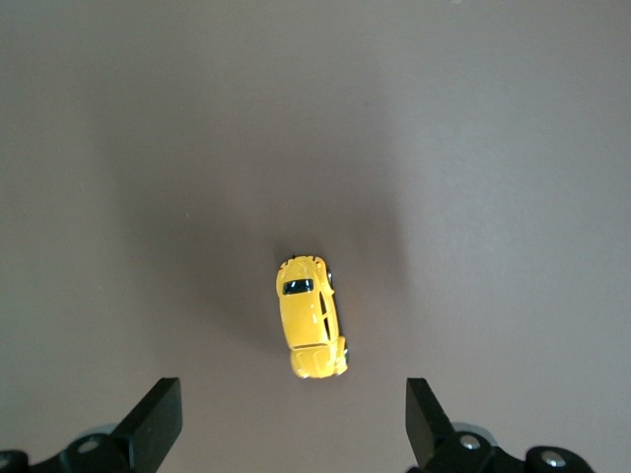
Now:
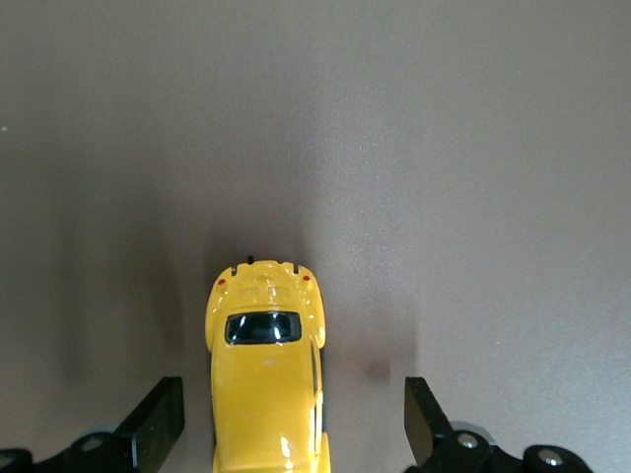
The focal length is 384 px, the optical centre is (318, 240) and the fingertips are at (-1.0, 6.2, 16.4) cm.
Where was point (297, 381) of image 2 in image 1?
[314, 308]
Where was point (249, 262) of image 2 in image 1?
[293, 258]
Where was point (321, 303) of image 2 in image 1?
[326, 274]
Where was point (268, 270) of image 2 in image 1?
[301, 261]
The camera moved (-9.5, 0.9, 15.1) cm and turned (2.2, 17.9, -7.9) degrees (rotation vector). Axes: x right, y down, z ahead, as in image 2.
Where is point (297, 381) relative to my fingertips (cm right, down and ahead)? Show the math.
In image 1: (314, 308)
Lens distortion: small
Corrected for the turn = (314, 308) rotated by (-2.2, -17.9, 7.9) degrees = (178, 318)
Shift in x = 178 − 297 = -119 px
Pixels from centre = 178 − 318 = -140 px
Depth = (focal length × move right − pixels from centre × move ahead) / shift = (384 × (-9.5) − (-140) × 15.1) / (-119) = (-3648 − (-2114)) / (-119) = -1534 / (-119) = 12.9 cm
Right of the camera = (x − centre x) × depth / focal length = (297 − 318) × 12.9 / 384 = -0.7 cm
Down from the camera = (y − centre y) × depth / focal length = (381 − 240) × 12.9 / 384 = 4.7 cm
Offset = (right, down, depth) − fingertips = (-0.7, 4.7, 12.9) − (-1.0, 6.2, 16.4) = (0.3, -1.5, -3.5) cm
Between the fingers? maybe
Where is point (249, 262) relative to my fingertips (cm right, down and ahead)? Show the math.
In image 1: (293, 258)
Lens distortion: small
Corrected for the turn = (293, 258) rotated by (-2.2, -17.9, 7.9) degrees = (162, 262)
Shift in x = 162 − 249 = -87 px
Pixels from centre = 162 − 318 = -156 px
Depth = (focal length × move right − pixels from centre × move ahead) / shift = (384 × (-9.5) − (-156) × 15.1) / (-87) = (-3648 − (-2355.6)) / (-87) = -1292.4 / (-87) = 14.9 cm
Right of the camera = (x − centre x) × depth / focal length = (249 − 318) × 14.9 / 384 = -2.7 cm
Down from the camera = (y − centre y) × depth / focal length = (262 − 240) × 14.9 / 384 = 0.9 cm
Offset = (right, down, depth) − fingertips = (-2.7, 0.9, 14.9) − (-1.0, 6.2, 16.4) = (-1.7, -5.3, -1.5) cm
Between the fingers? no
